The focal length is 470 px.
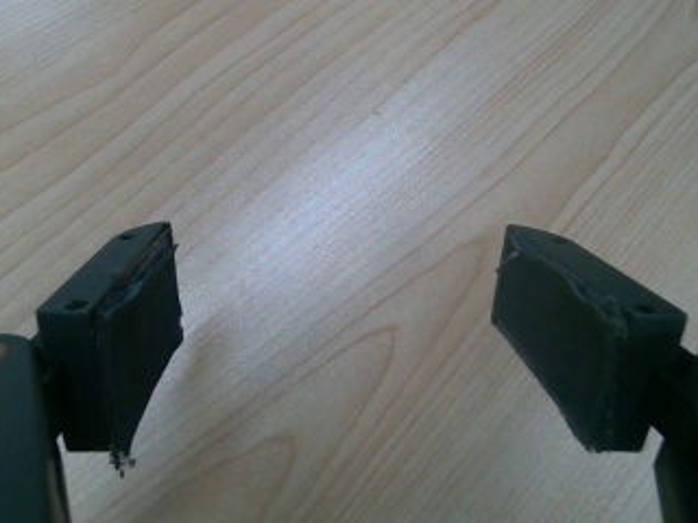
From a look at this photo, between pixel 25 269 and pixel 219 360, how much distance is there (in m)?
0.06

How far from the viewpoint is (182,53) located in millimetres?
155

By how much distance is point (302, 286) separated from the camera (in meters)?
0.13

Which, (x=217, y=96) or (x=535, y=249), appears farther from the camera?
(x=217, y=96)

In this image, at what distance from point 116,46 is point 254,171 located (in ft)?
0.22

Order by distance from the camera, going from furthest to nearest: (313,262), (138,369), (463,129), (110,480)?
1. (463,129)
2. (313,262)
3. (110,480)
4. (138,369)

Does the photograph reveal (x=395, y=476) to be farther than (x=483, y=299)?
No

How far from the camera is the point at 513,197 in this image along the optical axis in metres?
0.15

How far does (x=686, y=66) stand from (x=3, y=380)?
0.748 feet

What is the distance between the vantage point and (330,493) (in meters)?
0.12

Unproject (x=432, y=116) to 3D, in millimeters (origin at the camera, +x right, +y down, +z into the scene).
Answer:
(27, -48, 160)

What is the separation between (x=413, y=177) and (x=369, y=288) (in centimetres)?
4.0

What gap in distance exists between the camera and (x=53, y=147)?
13.6cm

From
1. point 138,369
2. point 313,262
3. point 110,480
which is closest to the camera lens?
point 138,369

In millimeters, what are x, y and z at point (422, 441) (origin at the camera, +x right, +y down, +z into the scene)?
(18, 46, 123)

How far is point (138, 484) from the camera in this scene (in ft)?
0.36

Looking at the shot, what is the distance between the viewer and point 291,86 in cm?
15.7

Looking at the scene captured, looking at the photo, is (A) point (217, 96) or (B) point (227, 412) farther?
(A) point (217, 96)

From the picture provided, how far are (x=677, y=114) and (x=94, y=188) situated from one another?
19.6 centimetres

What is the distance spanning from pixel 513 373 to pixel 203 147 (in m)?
0.11

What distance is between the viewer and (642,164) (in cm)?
16.4

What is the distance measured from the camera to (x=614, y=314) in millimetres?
74

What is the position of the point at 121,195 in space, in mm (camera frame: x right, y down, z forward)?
(-68, -20, 134)
